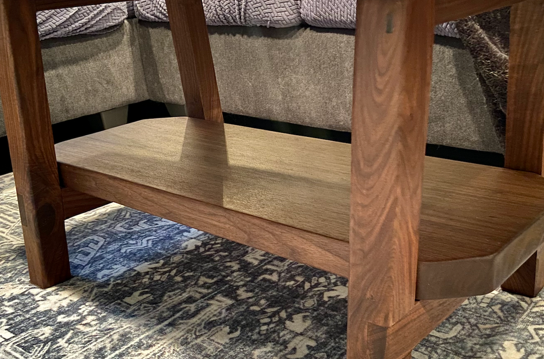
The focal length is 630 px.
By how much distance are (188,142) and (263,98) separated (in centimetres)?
67

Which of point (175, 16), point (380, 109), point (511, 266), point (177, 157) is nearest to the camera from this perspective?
point (380, 109)

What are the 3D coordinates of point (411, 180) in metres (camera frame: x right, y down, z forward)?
(0.14, 0.00, 0.62)

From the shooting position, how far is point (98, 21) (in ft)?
6.74

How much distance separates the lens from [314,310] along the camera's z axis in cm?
102

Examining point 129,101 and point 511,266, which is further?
point 129,101

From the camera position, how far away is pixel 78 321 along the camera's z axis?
104cm

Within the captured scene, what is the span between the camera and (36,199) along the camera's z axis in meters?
1.13

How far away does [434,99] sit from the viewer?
1.51 m

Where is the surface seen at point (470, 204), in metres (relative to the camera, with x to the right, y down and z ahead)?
(0.26, 0.03, 0.82)

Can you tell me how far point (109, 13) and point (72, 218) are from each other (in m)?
0.83

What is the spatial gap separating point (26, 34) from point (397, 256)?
75 centimetres

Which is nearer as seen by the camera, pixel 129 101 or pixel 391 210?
pixel 391 210

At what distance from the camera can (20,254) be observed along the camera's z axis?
1.32m

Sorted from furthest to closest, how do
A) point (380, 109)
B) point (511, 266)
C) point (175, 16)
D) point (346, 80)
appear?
point (346, 80)
point (175, 16)
point (511, 266)
point (380, 109)

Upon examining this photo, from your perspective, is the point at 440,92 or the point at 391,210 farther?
the point at 440,92

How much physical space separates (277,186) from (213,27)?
44.8 inches

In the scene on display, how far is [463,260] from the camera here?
66 cm

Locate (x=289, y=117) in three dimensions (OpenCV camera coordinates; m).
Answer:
(0.05, -0.18, 1.82)

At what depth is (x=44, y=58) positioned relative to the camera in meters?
1.91

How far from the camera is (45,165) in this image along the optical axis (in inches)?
44.7

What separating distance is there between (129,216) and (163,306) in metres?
0.48

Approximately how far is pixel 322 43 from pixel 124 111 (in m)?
0.89
